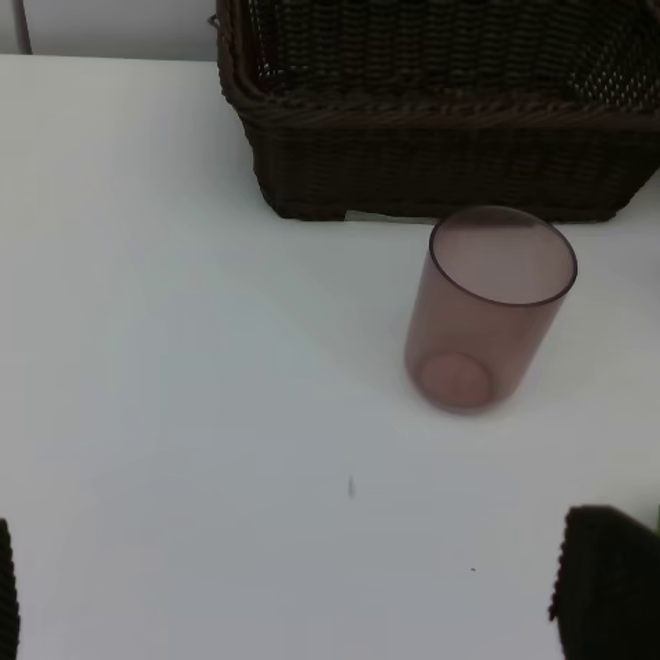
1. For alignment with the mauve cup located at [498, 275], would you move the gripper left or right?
Pretty sure it's right.
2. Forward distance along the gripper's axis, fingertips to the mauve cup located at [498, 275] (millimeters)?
Looks like 299 millimeters.
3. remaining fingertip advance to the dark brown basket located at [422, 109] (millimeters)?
About 366 millimeters, forward only.
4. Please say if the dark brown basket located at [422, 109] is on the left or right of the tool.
Right!
